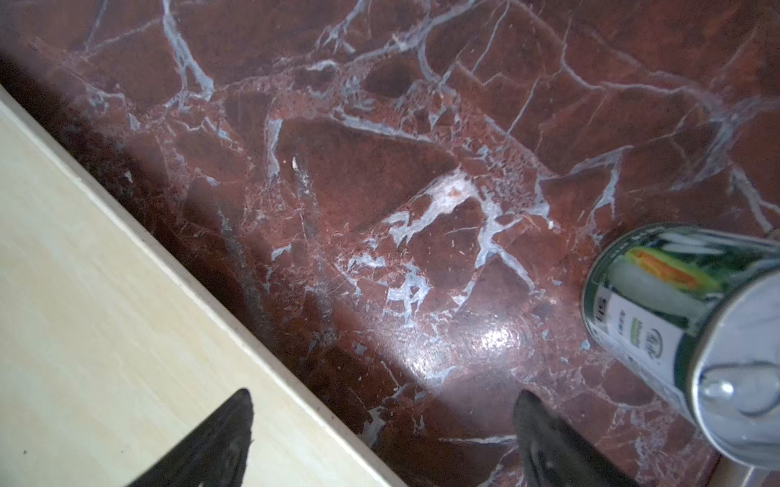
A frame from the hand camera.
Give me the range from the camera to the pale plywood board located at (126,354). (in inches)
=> 6 inches
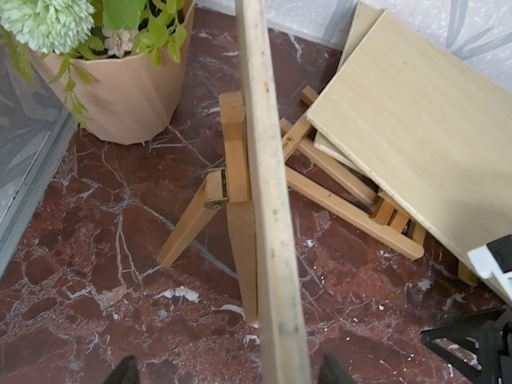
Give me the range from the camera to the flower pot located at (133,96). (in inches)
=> 14 inches
